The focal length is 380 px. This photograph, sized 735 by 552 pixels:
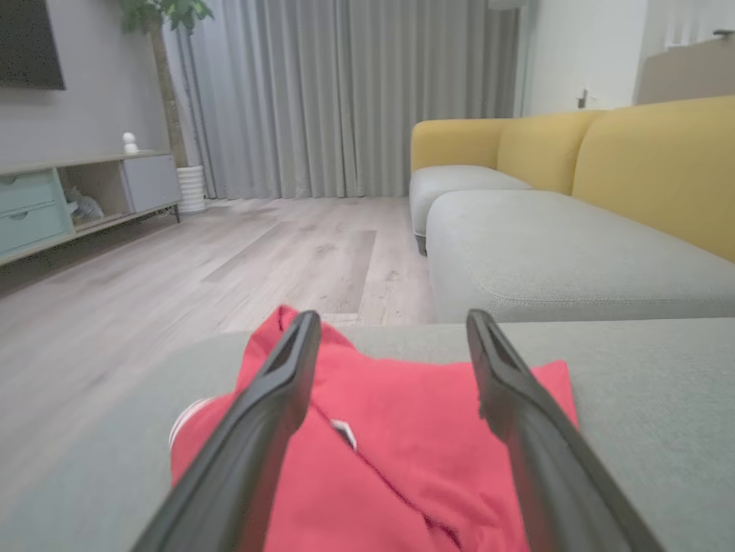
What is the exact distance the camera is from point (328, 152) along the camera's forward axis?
3595 mm

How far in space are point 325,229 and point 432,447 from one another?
2303 millimetres

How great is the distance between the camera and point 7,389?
0.998 m

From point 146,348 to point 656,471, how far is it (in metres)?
1.282

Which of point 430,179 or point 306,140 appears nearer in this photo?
point 430,179

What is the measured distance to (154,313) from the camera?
1390 mm

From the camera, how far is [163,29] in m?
3.123

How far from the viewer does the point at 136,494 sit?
0.819ft

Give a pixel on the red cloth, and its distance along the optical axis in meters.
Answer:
(398, 430), 0.241 meters

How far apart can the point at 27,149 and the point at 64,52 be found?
66.3 cm

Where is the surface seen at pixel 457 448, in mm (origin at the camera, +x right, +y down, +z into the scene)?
(58, 111, 234)

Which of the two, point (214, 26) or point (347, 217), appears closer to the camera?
point (347, 217)

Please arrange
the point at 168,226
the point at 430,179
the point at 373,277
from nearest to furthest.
the point at 373,277, the point at 430,179, the point at 168,226

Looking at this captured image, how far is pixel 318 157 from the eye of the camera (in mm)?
3615

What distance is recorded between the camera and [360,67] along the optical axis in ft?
10.940

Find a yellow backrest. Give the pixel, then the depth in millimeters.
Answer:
[726, 177], 762 millimeters

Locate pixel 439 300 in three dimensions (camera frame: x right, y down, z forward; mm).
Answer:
(195, 65, 988)

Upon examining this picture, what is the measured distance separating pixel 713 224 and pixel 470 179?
124.5 centimetres

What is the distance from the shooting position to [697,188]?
0.847 metres
